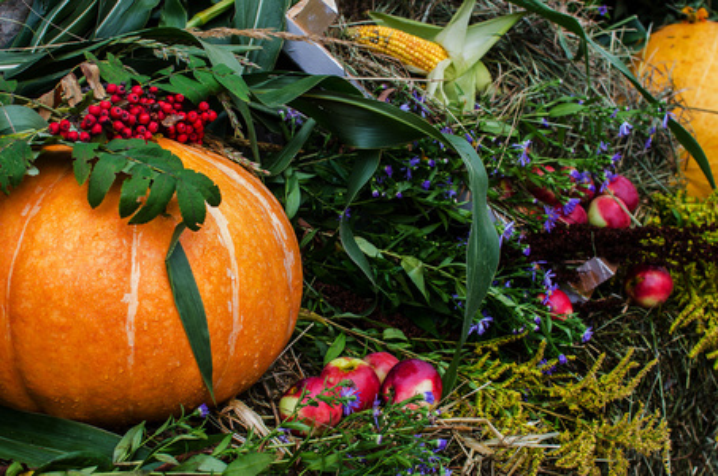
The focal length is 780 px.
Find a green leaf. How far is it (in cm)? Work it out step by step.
Pixel: (476, 248)
Opposite edges: (447, 391), (473, 149)
Apparent span = sqrt((473 - 447)^2 + (391 - 149)^2) = 243 px
True span ≈ 23.3 cm
Depth = focal length * true span / apparent span = 780 * 23.3 / 243 = 74.8 cm
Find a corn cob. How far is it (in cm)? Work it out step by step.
Pixel: (401, 46)
Opposite edges: (349, 29), (444, 59)
Apparent span = sqrt((444 - 349)^2 + (59 - 29)^2) = 100 px
True span ≈ 13.6 cm
Depth = focal length * true span / apparent span = 780 * 13.6 / 100 = 106.1 cm
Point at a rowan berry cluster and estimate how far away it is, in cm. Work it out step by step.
Pixel: (138, 116)
Opposite edges: (49, 124), (216, 113)
Apparent span = sqrt((216 - 49)^2 + (124 - 113)^2) = 167 px
True span ≈ 15.4 cm
Depth = focal length * true span / apparent span = 780 * 15.4 / 167 = 71.9 cm
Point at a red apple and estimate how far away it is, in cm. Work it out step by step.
Pixel: (412, 383)
Opposite edges: (382, 384), (441, 384)
Apparent span = 441 - 382 = 59 px
True span ≈ 6.0 cm
Depth = focal length * true span / apparent span = 780 * 6.0 / 59 = 79.3 cm
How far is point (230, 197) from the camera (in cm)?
74.5
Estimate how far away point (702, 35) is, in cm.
131.3
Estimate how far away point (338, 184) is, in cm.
92.2
